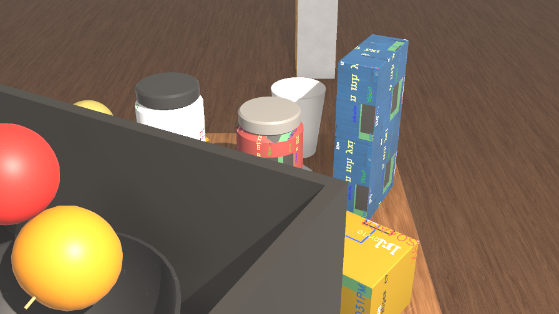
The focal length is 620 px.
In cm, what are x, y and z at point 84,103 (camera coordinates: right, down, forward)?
(-23.9, -6.6, 75.9)

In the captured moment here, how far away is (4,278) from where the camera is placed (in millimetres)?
500

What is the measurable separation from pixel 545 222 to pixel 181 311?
5.148 ft

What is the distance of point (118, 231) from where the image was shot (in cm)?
54.3

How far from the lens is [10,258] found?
0.500 meters

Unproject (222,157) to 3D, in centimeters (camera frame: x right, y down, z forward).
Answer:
(-4.1, 0.1, 44.0)

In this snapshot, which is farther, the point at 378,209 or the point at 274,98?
the point at 378,209

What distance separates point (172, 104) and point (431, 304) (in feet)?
0.980

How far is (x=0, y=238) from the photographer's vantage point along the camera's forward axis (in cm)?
62.8

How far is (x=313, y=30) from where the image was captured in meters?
2.668

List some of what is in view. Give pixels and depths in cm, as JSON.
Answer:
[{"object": "box", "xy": [369, 120], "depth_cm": 59.1}]

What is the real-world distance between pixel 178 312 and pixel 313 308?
0.310 feet

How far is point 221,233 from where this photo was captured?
1.564 feet

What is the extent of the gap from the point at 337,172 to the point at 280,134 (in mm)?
80

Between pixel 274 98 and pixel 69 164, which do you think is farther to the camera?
pixel 274 98

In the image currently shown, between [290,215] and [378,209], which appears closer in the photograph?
[290,215]

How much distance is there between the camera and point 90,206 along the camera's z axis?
547 mm

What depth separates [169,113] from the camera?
585mm
